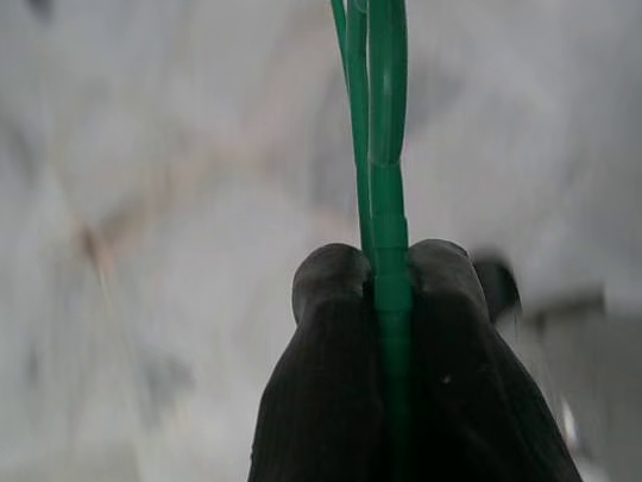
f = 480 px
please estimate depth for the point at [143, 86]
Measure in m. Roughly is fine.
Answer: About 0.80 metres.
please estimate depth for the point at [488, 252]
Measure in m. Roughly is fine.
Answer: About 0.58 metres.
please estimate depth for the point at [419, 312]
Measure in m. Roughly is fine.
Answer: About 0.07 metres.
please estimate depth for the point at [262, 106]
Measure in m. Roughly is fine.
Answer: About 0.69 metres.
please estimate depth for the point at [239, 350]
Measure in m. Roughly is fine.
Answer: About 0.67 metres.
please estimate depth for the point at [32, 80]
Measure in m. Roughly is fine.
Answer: About 0.86 metres.
